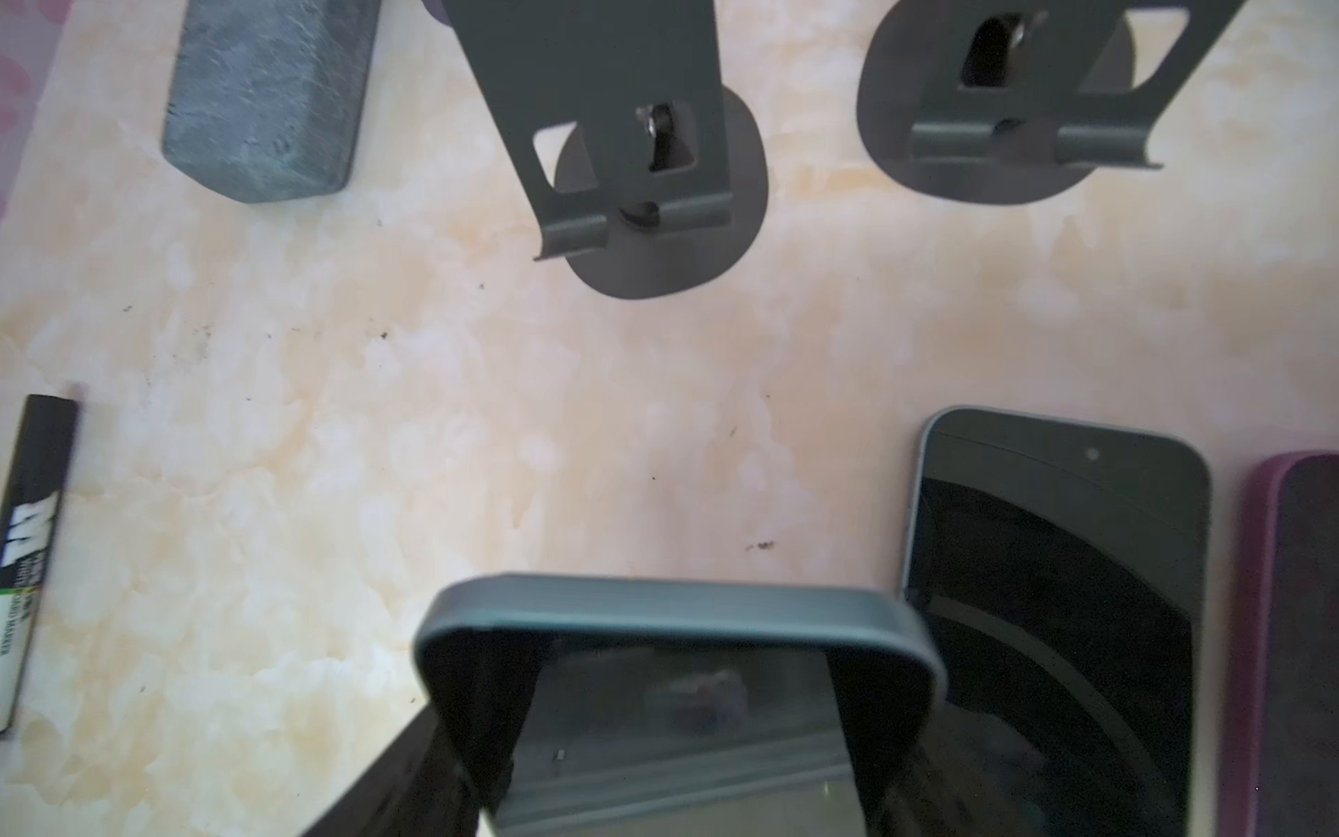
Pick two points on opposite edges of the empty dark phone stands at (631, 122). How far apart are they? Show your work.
Actual span ≈ 5.7 cm
Endpoints: (513, 163), (728, 89)
Span in pixels = √((728 - 513)² + (163 - 89)²) = 227 px
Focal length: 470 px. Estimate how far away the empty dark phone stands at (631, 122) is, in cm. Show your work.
Depth = focal length · actual span / span in pixels = 470 · 5.7 / 227 = 11.8 cm
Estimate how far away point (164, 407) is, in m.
0.21
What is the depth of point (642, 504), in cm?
16.3
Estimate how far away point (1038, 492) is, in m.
0.14
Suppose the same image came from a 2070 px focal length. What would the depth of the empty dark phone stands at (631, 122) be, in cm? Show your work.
Depth = focal length · actual span / span in pixels = 2070 · 5.7 / 227 = 52.0 cm
